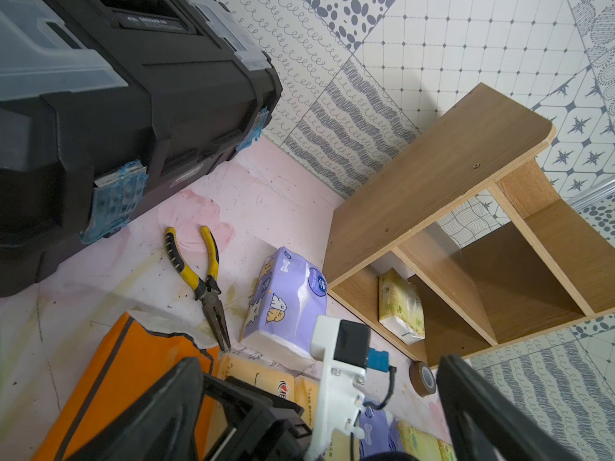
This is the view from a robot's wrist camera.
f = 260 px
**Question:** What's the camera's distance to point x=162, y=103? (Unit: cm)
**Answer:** 21.9 centimetres

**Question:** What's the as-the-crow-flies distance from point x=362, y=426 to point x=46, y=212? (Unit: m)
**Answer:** 0.397 metres

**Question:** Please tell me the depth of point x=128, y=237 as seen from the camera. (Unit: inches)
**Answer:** 12.8 inches

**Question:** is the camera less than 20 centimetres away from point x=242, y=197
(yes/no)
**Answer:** No

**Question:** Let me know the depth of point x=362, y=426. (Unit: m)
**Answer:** 0.351 metres

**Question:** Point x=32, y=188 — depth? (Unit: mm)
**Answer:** 154 millimetres

